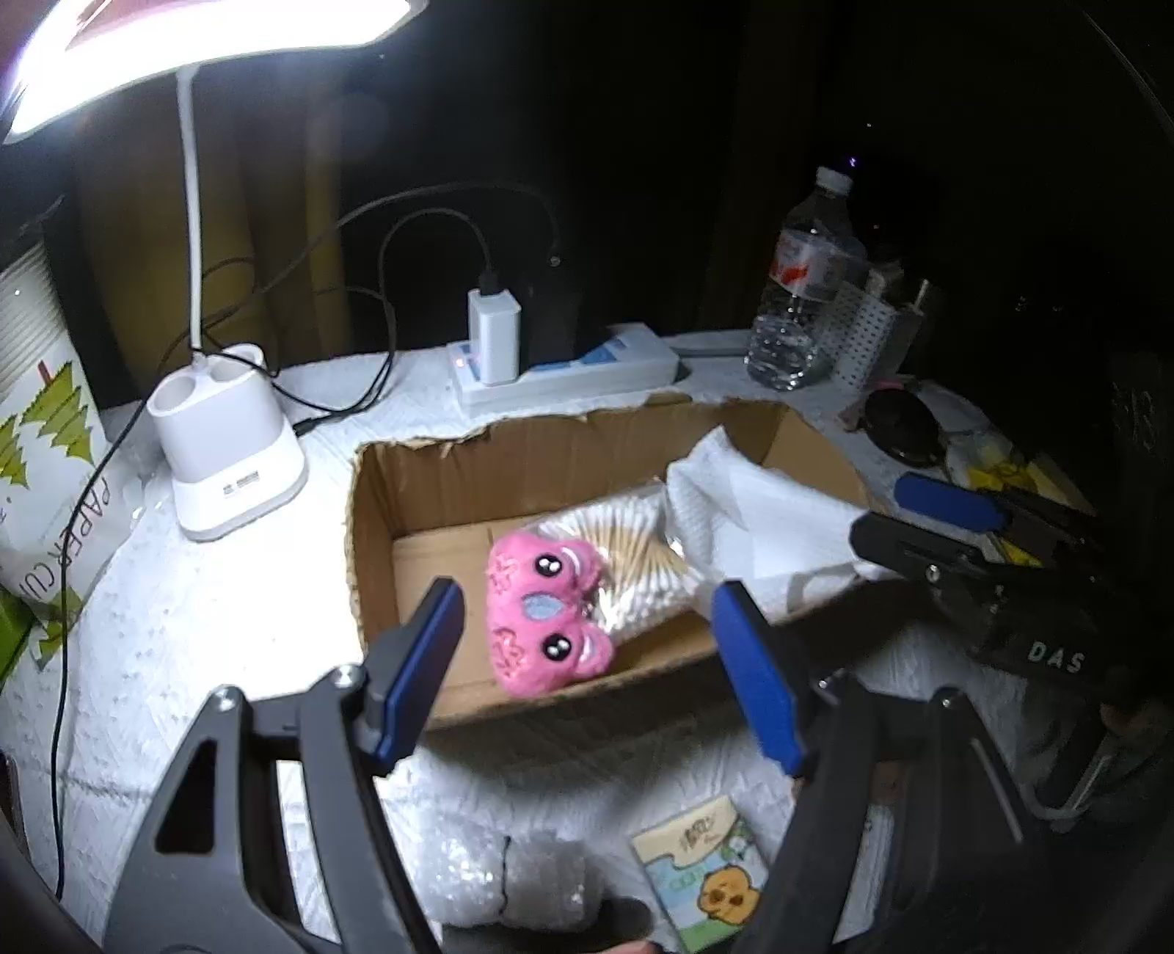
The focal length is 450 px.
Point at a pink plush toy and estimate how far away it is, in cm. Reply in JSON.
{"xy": [548, 643], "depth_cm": 17.6}
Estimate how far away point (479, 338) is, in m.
0.29
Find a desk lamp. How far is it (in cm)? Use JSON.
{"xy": [230, 445], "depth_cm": 22.8}
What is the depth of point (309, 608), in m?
0.20
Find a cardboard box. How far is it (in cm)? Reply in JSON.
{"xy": [430, 508], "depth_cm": 22.8}
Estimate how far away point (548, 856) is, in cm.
13.6
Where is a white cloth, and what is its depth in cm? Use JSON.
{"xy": [752, 525], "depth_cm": 23.3}
